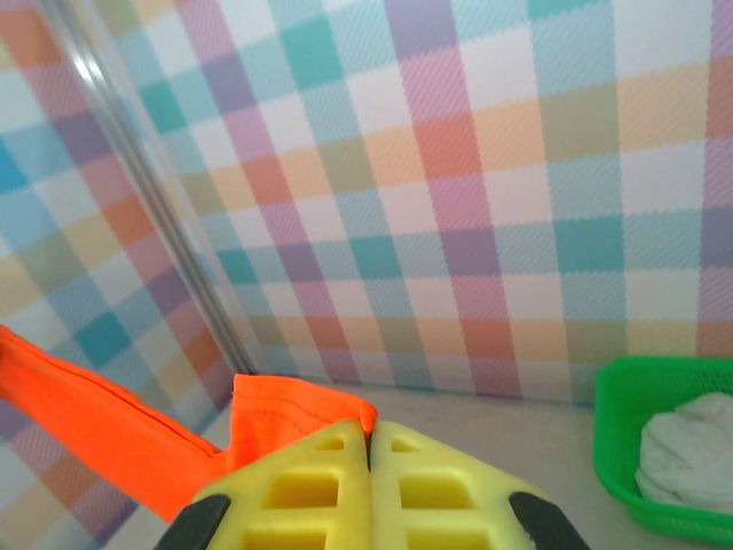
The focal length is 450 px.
distance camera to point [403, 262]: 31.6 inches
distance between point [678, 118] and point [315, 22]: 19.4 inches
point [489, 502] vs point [315, 22] closest: Point [489, 502]
depth to point [218, 204]: 36.4 inches
estimated depth of point [715, 30]: 18.6 inches
